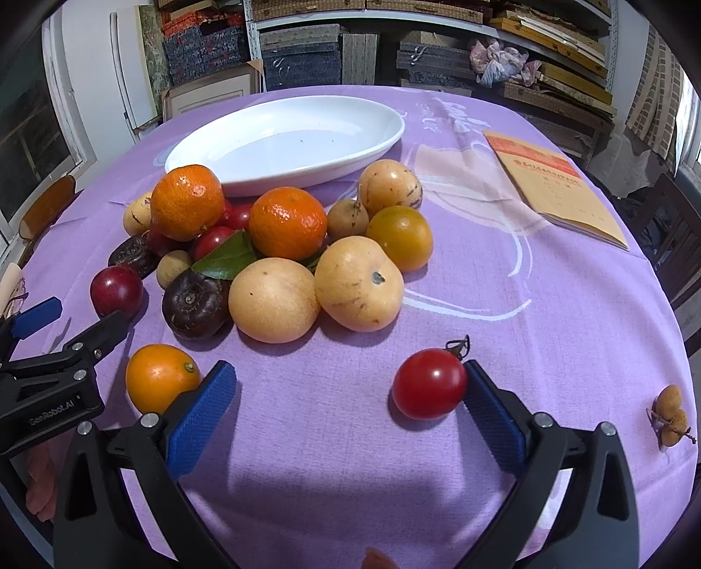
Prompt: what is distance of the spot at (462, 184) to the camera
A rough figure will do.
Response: 0.21 metres.

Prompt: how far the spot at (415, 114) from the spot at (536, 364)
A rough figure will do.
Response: 0.40 metres.

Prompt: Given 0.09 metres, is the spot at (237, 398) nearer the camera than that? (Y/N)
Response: N.

